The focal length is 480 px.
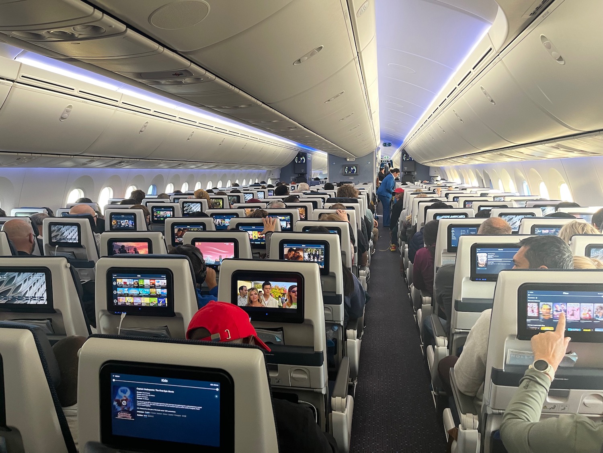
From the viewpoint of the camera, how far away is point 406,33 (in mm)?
8539

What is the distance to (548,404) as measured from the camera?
2.39 metres

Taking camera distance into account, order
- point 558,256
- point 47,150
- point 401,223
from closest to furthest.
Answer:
point 558,256 → point 47,150 → point 401,223

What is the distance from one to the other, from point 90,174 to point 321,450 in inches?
542

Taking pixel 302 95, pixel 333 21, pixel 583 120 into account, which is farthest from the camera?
pixel 302 95

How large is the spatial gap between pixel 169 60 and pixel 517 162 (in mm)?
14957

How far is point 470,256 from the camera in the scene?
3.84 m

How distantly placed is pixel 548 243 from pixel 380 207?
21.7 meters

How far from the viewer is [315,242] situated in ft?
13.8

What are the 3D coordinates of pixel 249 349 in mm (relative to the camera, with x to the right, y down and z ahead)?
(-153, 361, 1402)

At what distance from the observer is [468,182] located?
28469 millimetres

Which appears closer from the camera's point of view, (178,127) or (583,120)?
(583,120)

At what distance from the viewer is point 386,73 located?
40.2 ft

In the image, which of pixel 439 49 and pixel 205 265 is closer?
pixel 205 265

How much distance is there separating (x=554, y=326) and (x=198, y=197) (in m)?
9.18

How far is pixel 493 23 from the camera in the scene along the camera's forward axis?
5.86 m

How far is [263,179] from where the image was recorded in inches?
1416

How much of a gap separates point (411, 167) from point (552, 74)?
1328 inches

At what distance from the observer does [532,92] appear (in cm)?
639

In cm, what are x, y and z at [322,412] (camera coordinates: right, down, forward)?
(14, 125, 321)

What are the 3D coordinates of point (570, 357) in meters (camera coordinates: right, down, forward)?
(1.34, 0.65, 2.38)

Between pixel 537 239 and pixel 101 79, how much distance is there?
29.1ft

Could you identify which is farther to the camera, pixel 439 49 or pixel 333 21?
pixel 439 49
